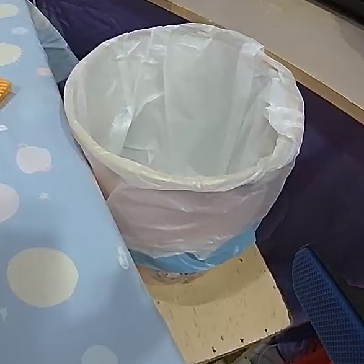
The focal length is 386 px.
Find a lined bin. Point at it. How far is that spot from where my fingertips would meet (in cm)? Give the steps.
Where the fingertips would meet: pixel (142, 251), depth ≈ 12.9 cm
Lined bin: pixel (184, 137), depth ≈ 56.1 cm
Ahead = object depth - fingertip depth = 56.1 - 12.9 = 43.2 cm
Right of the fingertips ≈ 6.4 cm
Down from the fingertips ≈ -4.8 cm
Distance = √(ahead² + right² + down²) = √(43.2² + 6.4² + (-4.8)²) = 43.9 cm
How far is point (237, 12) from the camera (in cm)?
50.7
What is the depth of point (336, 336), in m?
0.078
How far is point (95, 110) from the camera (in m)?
0.456
